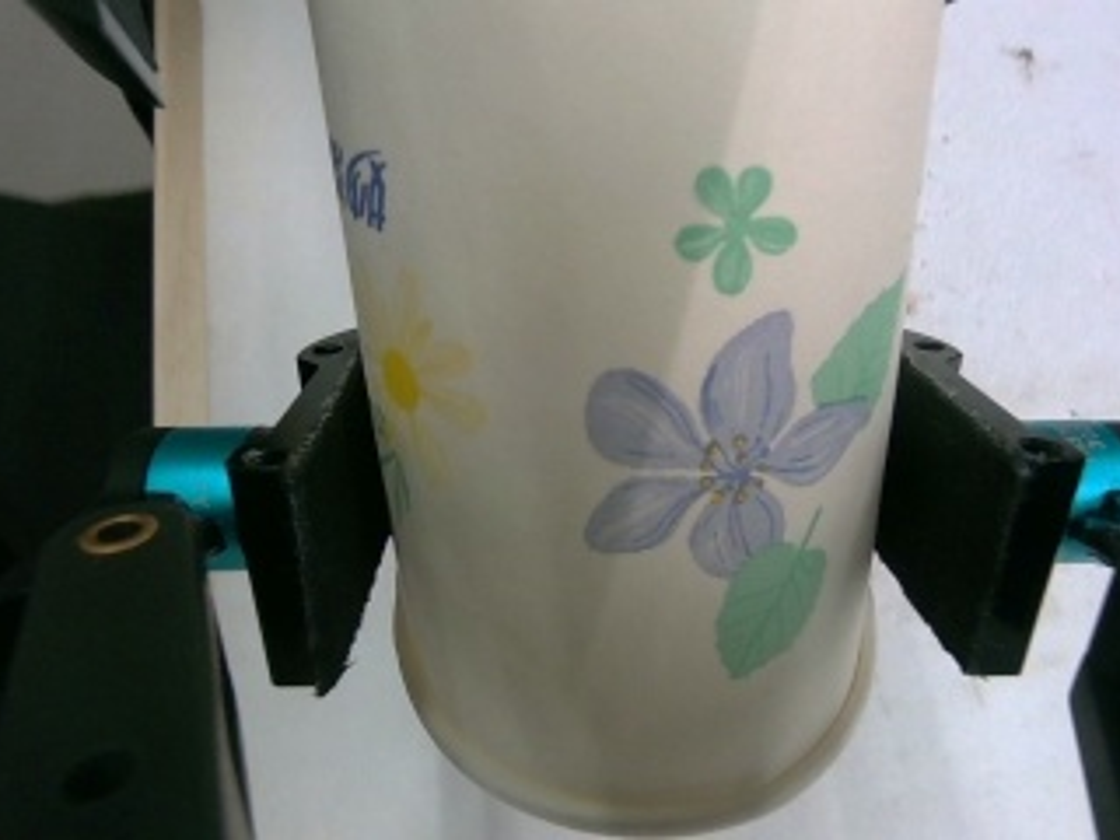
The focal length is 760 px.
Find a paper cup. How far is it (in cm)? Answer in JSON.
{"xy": [628, 166], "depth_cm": 6.1}
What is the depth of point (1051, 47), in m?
0.253
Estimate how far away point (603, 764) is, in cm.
8.8
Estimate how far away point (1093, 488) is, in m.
0.079
